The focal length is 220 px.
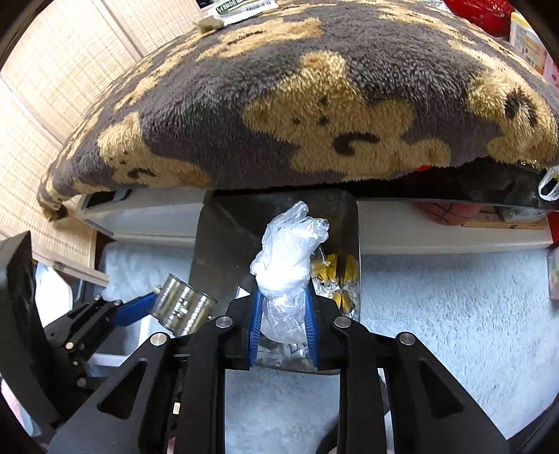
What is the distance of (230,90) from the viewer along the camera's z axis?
0.103 m

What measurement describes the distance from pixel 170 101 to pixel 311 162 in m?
0.112

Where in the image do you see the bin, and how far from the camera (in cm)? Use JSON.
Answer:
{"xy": [217, 244], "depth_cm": 25.0}

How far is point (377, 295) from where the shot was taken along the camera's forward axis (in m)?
0.385

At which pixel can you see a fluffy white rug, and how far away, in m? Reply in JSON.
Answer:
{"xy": [436, 307], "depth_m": 0.334}

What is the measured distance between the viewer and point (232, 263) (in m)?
0.236

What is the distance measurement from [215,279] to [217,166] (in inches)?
5.13

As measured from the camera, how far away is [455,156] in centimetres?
11.0

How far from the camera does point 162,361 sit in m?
0.054

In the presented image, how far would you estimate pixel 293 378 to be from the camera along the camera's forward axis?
36.2 cm

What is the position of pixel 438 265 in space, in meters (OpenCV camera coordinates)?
(0.344, 0.078, 0.363)

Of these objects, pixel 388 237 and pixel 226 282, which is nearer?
pixel 226 282

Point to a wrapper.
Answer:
(237, 8)

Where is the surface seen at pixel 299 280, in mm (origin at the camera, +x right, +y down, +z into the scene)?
(11, 26, 109)

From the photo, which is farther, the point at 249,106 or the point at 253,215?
the point at 253,215

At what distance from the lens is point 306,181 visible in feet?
0.578

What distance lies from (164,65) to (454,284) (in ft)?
2.081

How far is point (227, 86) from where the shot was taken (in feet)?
0.335

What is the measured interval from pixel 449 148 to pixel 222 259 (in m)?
0.244

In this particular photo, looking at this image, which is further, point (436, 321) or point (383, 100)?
point (436, 321)

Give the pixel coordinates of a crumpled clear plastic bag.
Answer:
(289, 251)
